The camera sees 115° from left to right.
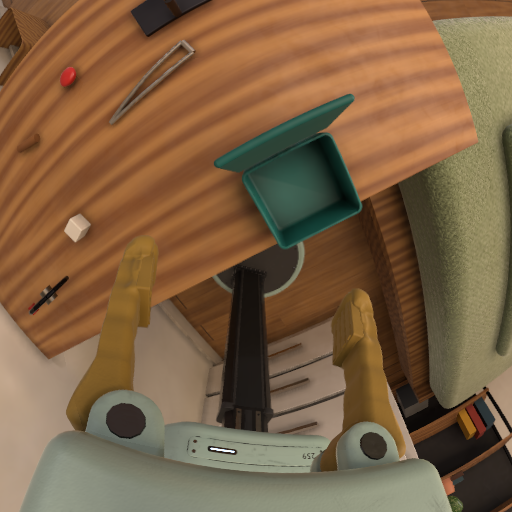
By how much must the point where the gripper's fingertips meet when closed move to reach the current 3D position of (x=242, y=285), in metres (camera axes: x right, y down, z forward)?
(-0.048, 0.095, 0.822)

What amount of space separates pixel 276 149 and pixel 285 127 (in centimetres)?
8.5

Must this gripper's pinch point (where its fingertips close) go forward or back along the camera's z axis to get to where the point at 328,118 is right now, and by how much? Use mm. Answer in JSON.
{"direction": "forward", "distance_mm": 73}

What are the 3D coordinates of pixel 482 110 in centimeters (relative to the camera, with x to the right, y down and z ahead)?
(61.3, -39.4, 41.5)

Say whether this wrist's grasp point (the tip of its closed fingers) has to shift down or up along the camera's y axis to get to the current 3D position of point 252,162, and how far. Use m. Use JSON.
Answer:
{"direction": "up", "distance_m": 0.120}

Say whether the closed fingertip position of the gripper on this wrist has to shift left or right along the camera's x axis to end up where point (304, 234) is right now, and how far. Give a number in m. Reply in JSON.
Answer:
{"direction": "right", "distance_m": 0.071}

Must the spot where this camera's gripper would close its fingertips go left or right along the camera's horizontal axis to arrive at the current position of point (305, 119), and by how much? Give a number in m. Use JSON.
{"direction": "right", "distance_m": 0.041}

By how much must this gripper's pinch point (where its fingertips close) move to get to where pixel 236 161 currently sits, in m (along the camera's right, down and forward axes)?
(-0.014, -0.097, 0.073)

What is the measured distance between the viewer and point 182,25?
0.267m

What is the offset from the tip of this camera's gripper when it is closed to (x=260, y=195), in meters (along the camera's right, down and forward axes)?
(0.009, -0.109, 0.250)

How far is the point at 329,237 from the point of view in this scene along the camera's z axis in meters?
1.242

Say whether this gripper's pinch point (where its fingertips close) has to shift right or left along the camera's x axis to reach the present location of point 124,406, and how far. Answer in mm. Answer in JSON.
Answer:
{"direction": "left", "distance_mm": 28}

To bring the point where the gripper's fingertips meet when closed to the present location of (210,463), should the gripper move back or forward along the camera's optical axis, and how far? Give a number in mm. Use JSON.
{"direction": "forward", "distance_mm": 77}

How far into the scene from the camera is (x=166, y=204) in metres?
0.394

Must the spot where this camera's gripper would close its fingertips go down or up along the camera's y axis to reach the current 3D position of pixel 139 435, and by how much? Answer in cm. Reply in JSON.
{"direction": "down", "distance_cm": 2.3}

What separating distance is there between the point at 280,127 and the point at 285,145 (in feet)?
0.297

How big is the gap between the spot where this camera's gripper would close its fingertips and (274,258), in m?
0.934

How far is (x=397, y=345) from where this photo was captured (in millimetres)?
1491

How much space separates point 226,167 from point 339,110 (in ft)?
0.366

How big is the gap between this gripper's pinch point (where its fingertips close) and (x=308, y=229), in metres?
0.246
